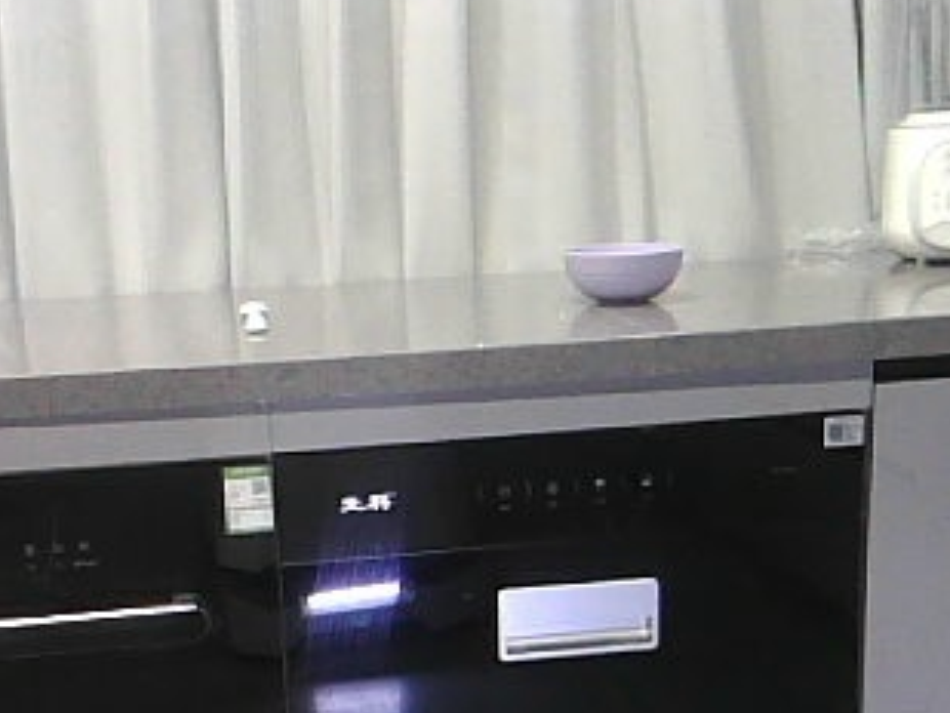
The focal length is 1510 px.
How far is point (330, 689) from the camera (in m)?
1.489
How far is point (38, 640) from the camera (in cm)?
141.6
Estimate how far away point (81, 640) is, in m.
1.420
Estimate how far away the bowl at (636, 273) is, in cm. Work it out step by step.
Actual size ≈ 11.8 cm
Edge pixels: (567, 273), (677, 273)
Size in pixels = 677 - 567 = 110 px
Depth = focal length * actual size / size in pixels = 1510 * 11.8 / 110 = 162.0 cm
